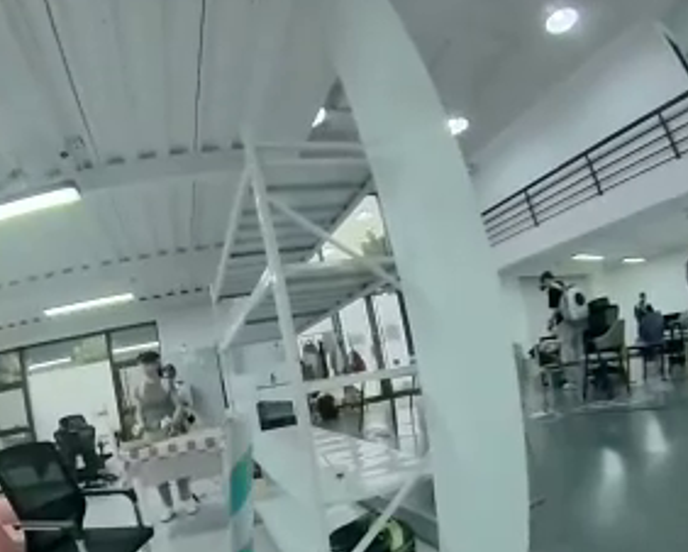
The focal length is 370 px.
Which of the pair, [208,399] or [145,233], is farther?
[208,399]

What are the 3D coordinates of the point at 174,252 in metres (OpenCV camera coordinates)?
(-2.032, -0.362, 4.280)

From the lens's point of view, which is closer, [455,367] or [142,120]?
[455,367]

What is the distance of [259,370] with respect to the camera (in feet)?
18.939

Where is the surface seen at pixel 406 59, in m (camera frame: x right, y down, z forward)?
(0.263, -0.836, 1.453)

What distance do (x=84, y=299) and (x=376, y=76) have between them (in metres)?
4.317

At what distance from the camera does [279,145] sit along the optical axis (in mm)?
1385

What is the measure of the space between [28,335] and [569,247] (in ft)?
27.443

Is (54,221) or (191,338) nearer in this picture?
(54,221)

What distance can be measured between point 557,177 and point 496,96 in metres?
1.539

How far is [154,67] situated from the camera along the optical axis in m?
1.892

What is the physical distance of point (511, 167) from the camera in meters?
6.839

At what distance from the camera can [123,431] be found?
12.689ft

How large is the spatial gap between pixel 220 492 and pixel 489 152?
726.7 cm

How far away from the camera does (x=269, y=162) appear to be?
1.418 metres

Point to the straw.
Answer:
[242,504]

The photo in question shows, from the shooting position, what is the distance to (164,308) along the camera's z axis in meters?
4.858

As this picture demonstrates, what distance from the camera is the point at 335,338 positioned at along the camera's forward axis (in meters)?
6.471
